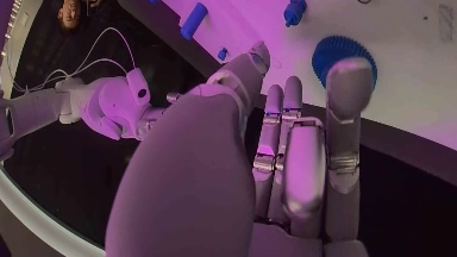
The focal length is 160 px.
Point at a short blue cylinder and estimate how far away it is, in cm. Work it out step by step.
Position in the image: (192, 23)
Edge pixels: (184, 37), (204, 5)
Size in the image = √((204 - 184)² + (37 - 5)²) = 38 px
Physical size ≈ 4.0 cm
Depth = focal length · physical size / size in the image = 160 · 4.0 / 38 = 16.8 cm
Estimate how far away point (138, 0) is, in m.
0.32
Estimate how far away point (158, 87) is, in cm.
109.3
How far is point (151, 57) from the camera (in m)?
1.00
